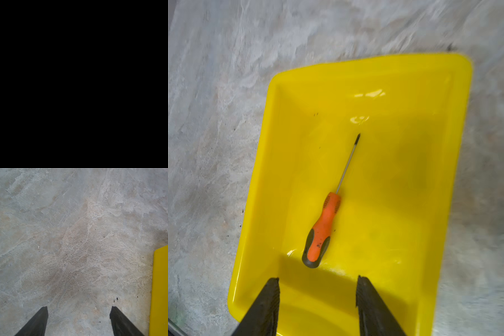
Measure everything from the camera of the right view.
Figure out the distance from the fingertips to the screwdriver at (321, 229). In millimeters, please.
127mm.
